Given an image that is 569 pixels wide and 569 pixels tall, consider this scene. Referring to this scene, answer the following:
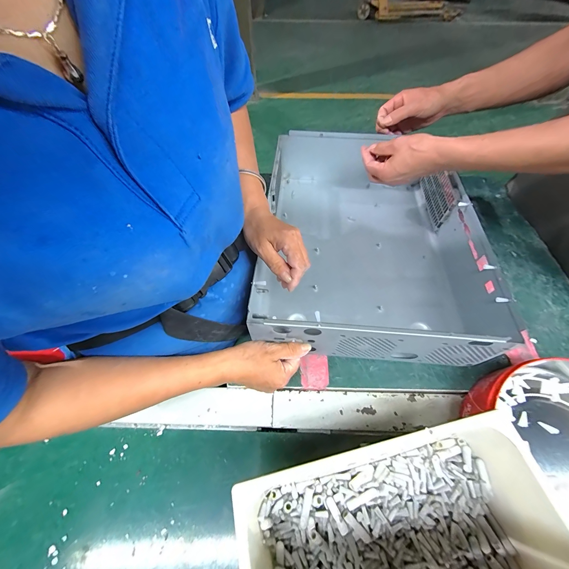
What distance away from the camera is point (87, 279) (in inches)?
5.89

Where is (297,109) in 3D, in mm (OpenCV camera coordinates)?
(117, -1553, 2268)

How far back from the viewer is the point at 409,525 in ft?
0.871

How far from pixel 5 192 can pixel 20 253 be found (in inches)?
1.11

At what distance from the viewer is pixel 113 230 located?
15.3 cm

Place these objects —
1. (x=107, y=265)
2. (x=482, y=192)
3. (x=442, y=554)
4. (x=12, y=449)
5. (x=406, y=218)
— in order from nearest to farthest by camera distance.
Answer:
(x=107, y=265), (x=442, y=554), (x=12, y=449), (x=406, y=218), (x=482, y=192)

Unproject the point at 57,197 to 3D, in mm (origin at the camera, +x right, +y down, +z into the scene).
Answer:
(-117, -45, 132)

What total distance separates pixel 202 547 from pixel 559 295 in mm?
644

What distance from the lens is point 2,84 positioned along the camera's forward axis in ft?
0.337

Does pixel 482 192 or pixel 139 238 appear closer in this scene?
pixel 139 238

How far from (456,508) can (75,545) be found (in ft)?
1.379

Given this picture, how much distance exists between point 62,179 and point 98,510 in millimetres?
382

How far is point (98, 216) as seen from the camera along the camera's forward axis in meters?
0.146

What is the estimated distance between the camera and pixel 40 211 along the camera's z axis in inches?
5.04

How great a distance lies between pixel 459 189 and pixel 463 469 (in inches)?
15.90

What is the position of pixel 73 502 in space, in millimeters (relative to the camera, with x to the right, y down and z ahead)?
(-255, 263, 309)

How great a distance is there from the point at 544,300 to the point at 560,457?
24.1 cm

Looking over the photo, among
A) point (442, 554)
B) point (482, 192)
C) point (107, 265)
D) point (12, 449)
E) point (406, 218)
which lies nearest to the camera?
point (107, 265)

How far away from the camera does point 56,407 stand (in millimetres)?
226

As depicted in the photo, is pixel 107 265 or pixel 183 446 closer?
pixel 107 265

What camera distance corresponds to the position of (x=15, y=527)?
295 mm

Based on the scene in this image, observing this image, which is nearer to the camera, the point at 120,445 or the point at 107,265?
the point at 107,265

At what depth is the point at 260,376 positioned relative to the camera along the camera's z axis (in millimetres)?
298
